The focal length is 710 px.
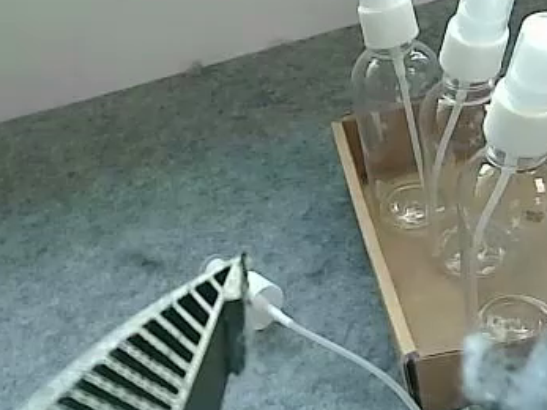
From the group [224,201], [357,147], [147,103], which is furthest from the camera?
[147,103]

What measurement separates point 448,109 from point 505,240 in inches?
2.18

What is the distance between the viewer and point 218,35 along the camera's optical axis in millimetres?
504

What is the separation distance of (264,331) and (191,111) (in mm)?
198

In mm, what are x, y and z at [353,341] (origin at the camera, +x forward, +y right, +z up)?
(316, 35, -59)

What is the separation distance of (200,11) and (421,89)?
0.240m

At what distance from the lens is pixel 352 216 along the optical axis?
1.216 feet

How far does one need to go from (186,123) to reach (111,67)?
0.086m

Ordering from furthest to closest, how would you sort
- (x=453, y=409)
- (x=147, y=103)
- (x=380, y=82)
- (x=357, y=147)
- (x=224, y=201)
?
(x=147, y=103) → (x=224, y=201) → (x=357, y=147) → (x=380, y=82) → (x=453, y=409)

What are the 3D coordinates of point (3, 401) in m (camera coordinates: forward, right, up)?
(0.336, -0.125, -0.091)

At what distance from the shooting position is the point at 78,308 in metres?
0.368

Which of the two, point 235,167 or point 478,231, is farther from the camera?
point 235,167

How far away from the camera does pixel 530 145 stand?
21.5 cm

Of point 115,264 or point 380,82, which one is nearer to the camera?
point 380,82

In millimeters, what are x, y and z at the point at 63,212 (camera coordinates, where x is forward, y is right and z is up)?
(427, -126, -4)

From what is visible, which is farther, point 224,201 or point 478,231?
point 224,201

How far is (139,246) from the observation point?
0.390m

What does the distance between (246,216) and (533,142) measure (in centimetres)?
20.0

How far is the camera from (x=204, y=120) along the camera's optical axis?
465 millimetres

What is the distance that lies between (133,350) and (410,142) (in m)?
0.234

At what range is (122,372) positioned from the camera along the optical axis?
0.332ft

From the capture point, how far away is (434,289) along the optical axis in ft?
1.066

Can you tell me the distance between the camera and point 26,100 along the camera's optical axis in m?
0.517
